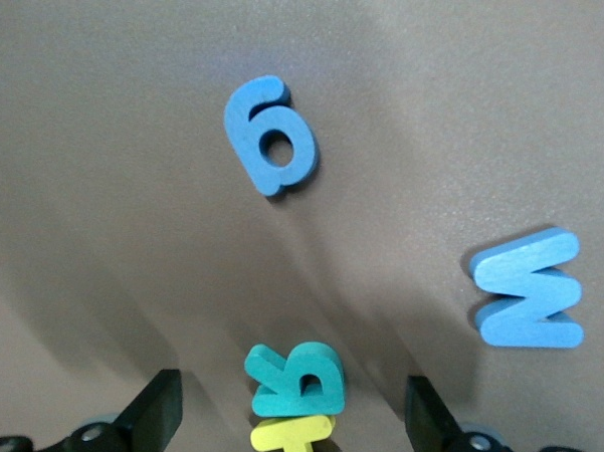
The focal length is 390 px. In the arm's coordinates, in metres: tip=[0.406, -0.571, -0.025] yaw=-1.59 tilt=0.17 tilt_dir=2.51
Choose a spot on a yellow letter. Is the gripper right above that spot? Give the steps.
Yellow letter: pixel (300, 448)
Where the gripper would land: (294, 392)
Error right in the image ≈ 0.006 m
Error up in the image ≈ -0.007 m
Image right, in the arm's axes = (cos(yaw), sin(yaw)) = (cos(-1.59), sin(-1.59)) = (-0.019, -1.000)
Image up, in the arm's axes = (-sin(yaw), cos(yaw)) = (1.000, -0.019)
Move = error right · image right + error up · image up = 0.006 · (-0.019, -1.000) + (-0.007) · (1.000, -0.019) = (-0.007, -0.006) m
Target = tip + move = (0.406, -0.571) + (-0.007, -0.006) = (0.399, -0.577) m
Distance to move = √((-0.007)² + (-0.006)²) = 0.009 m
Lined up (within 0.02 m)? 0.009 < 0.02, so yes
